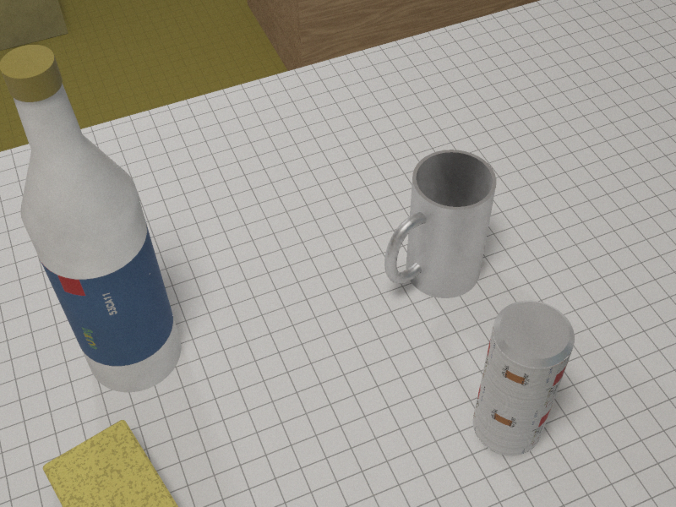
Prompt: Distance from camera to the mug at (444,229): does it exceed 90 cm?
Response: Nope.

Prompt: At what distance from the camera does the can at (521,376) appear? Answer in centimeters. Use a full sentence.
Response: Along the camera's viewing axis, the can at (521,376) is 55.4 cm out.

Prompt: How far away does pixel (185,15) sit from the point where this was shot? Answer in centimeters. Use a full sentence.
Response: Pixel (185,15) is at a depth of 222.1 cm.

